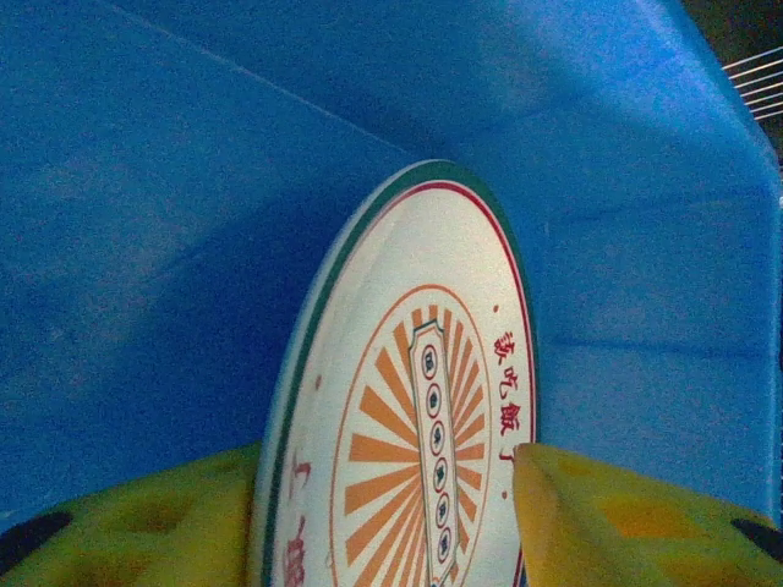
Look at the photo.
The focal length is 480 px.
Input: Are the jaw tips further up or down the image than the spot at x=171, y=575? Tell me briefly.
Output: In the image, the jaw tips appear further up.
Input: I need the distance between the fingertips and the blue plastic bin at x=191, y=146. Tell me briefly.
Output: About 98 millimetres from the blue plastic bin.
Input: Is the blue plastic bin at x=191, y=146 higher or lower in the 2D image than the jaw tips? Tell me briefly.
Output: In the 2D image, the blue plastic bin at x=191, y=146 appears higher than the jaw tips.
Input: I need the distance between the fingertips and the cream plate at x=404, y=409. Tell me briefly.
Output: About 30 millimetres from the cream plate.
